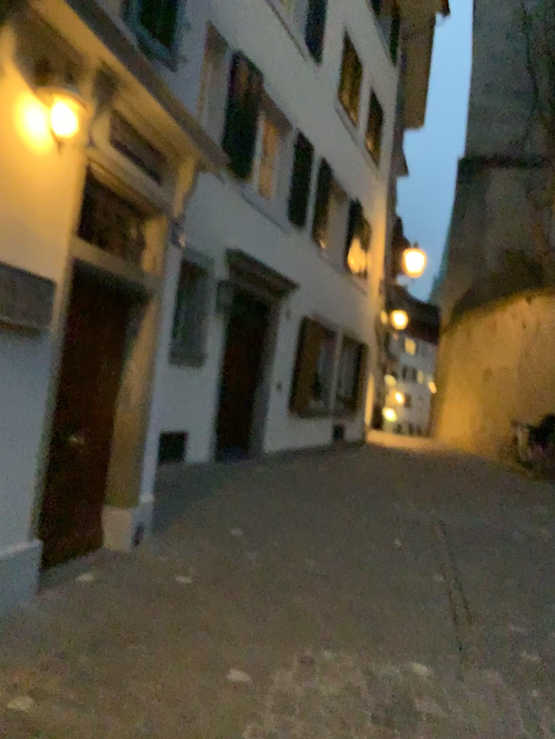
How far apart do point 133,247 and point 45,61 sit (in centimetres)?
147

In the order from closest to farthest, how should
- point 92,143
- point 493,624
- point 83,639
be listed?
point 83,639, point 92,143, point 493,624

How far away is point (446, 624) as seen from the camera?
393 cm

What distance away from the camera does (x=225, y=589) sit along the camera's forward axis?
4038 millimetres

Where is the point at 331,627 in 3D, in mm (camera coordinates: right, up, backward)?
(311, -1486, -3676)

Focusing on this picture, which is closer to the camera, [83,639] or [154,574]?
[83,639]

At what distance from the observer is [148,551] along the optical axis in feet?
15.1

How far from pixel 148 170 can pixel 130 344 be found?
1235 millimetres

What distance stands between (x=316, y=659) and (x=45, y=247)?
98.9 inches

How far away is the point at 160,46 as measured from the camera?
13.4 feet

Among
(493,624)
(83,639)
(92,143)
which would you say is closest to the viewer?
(83,639)

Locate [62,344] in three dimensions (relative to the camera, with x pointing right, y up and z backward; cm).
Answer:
(-124, 15, -368)

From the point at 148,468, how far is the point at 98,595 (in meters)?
1.23

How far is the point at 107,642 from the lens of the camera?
3.08 meters

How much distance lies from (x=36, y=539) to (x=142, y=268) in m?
2.00

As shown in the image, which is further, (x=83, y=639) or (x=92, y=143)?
(x=92, y=143)

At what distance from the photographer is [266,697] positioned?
2.78 meters

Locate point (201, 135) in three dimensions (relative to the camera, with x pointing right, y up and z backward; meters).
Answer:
(-0.55, 1.71, -4.63)

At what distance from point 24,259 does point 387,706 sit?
2.69 meters

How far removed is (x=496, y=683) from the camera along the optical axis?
321cm

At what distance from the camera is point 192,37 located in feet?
14.8

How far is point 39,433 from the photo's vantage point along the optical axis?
3.36 m
